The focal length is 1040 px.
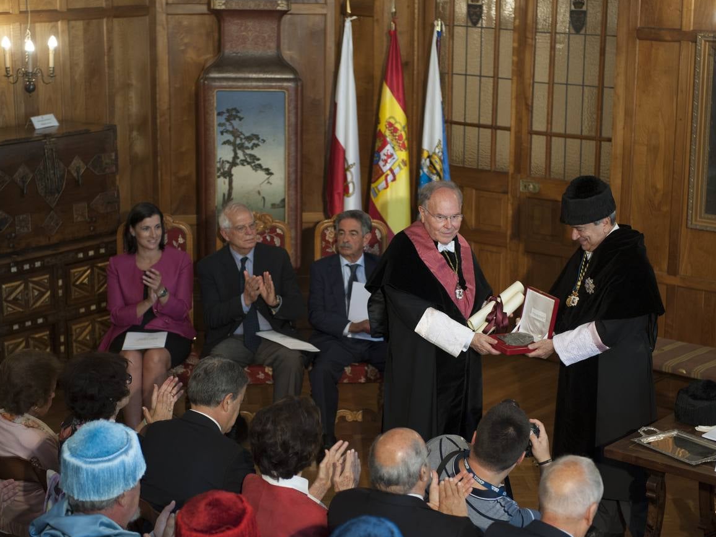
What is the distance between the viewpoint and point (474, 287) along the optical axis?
489 centimetres

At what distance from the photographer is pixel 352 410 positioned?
230 inches

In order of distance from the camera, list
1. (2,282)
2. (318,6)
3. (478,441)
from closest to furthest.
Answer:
(478,441), (2,282), (318,6)

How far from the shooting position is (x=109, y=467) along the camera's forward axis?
2.60m

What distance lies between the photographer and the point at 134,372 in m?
5.49

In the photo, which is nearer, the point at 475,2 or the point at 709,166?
the point at 709,166

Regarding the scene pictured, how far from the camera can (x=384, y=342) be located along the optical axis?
5709 mm

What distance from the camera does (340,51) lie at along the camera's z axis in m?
7.36

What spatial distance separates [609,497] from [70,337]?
11.9 ft

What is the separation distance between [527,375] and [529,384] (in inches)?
7.0

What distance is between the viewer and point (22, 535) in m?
3.63

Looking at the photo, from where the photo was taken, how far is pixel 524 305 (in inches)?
189

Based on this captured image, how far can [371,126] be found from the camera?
25.4ft

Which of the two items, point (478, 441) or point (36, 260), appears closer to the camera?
point (478, 441)

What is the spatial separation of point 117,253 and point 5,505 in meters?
3.04

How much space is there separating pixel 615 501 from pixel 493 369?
2.54 m

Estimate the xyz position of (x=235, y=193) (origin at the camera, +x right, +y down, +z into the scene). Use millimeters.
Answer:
(-831, -509, 7062)

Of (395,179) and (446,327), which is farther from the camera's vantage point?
(395,179)

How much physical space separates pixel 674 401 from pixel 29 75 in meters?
4.53

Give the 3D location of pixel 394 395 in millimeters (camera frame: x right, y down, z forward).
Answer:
(170, 596, 4885)

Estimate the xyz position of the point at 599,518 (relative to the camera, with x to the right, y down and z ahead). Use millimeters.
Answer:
(1020, 1055, 4406)

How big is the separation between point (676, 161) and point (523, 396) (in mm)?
1737

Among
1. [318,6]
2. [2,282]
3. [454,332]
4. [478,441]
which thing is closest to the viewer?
[478,441]
